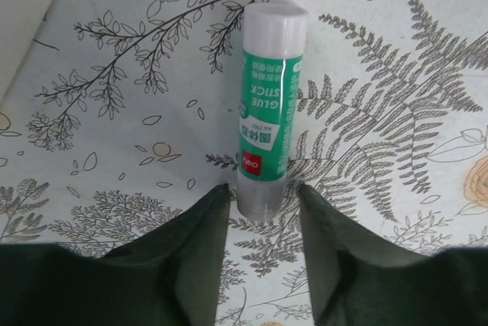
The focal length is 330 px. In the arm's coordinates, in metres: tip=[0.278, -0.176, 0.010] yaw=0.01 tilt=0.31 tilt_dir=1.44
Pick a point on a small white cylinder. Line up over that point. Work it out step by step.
Small white cylinder: pixel (276, 21)
Spot straight below the gripper: (261, 190)
Error right in the picture ≈ 0.004 m
Error up in the picture ≈ 0.077 m
Picture right, in the arm's axes = (cos(yaw), sin(yaw)) = (cos(0.01), sin(0.01)) = (1.000, 0.010)
Picture up, in the arm's axes = (-sin(yaw), cos(yaw)) = (-0.010, 1.000)
Move = error right × picture right + error up × picture up = 0.004 × (1.000, 0.010) + 0.077 × (-0.010, 1.000) = (0.003, 0.077) m
Goal = tip + move = (0.278, -0.176) + (0.003, 0.077) = (0.281, -0.099) m
Length of the move = √(0.003² + 0.077²) = 0.077 m
Lined up already (within 0.02 m)? 0.077 ≥ 0.02, so no
